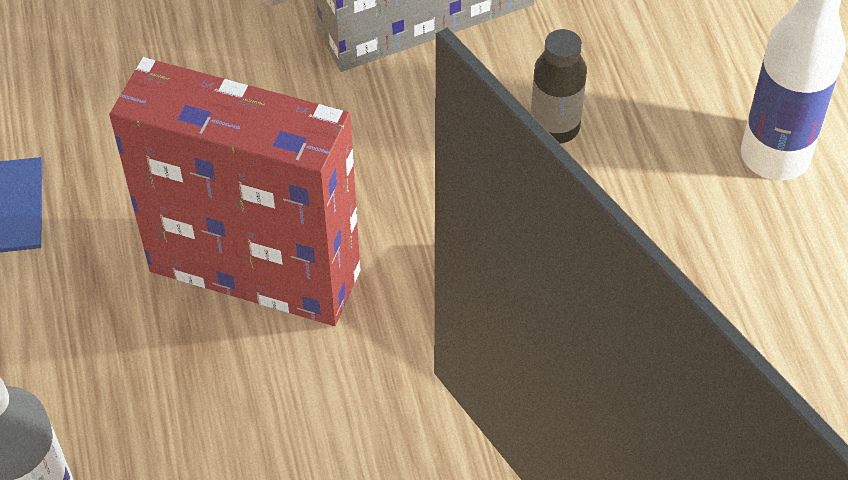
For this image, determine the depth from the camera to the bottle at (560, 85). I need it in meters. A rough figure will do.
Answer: around 1.3 meters
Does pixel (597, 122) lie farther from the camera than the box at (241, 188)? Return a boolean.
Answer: true
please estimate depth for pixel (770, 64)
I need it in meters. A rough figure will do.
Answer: around 1.3 meters
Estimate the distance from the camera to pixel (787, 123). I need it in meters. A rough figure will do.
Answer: around 1.3 meters
